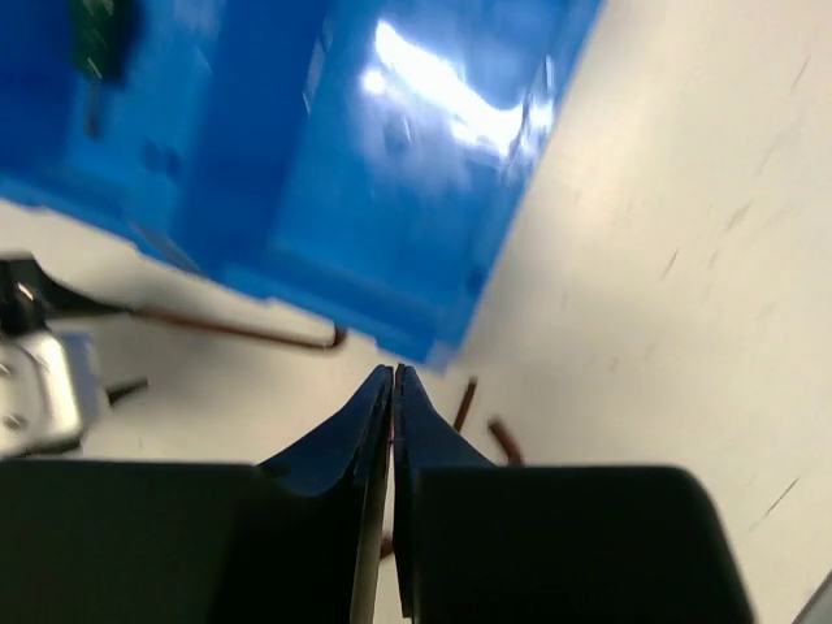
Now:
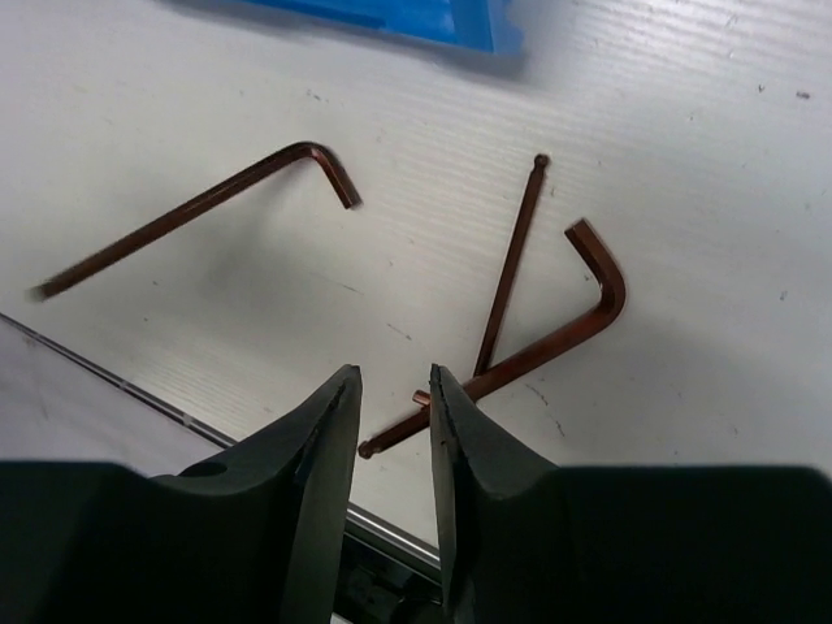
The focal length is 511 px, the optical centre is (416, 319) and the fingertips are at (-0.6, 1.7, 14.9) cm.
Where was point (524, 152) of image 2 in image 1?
[461, 379]
